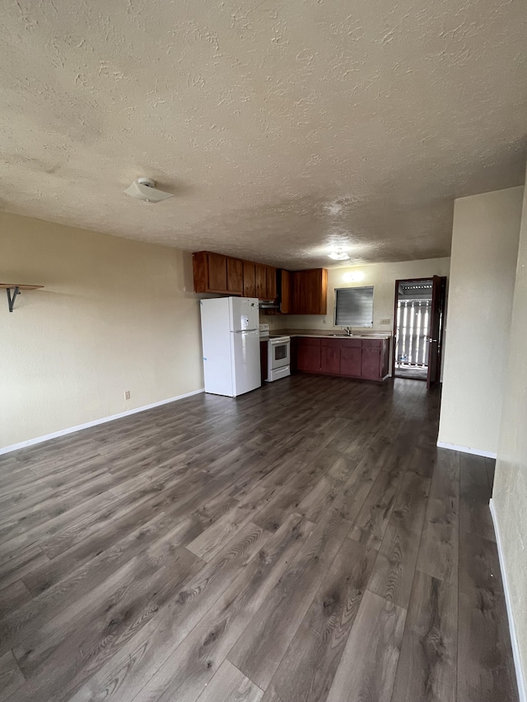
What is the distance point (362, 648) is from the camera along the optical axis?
45.6 inches

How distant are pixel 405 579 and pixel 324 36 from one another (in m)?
2.46

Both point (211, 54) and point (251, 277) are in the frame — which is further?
point (251, 277)

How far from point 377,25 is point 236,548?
2517 millimetres

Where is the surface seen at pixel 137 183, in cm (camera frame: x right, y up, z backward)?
(-93, 124, -208)

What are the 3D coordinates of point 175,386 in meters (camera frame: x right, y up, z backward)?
(-1.46, -0.59, -4.67)

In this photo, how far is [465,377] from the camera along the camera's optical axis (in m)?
2.64

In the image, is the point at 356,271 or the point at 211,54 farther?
the point at 356,271

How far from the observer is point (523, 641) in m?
1.05

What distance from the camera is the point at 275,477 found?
2396mm

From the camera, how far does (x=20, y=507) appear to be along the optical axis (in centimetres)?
210

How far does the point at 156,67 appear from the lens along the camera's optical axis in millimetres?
1183

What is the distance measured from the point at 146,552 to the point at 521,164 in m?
3.53

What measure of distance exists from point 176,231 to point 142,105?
2.19 meters

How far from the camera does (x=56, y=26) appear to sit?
40.3 inches

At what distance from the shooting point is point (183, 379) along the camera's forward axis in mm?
4801

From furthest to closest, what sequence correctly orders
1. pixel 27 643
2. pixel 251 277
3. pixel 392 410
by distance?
pixel 251 277
pixel 392 410
pixel 27 643

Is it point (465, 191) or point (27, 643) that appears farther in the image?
point (465, 191)

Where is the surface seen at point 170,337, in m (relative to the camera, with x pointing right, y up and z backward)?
(-1.51, 0.23, -4.54)

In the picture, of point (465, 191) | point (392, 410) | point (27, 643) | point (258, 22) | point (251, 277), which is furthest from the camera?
point (251, 277)

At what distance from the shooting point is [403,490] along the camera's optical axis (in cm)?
218

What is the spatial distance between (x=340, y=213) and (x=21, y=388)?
12.7ft

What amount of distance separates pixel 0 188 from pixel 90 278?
1.31 metres
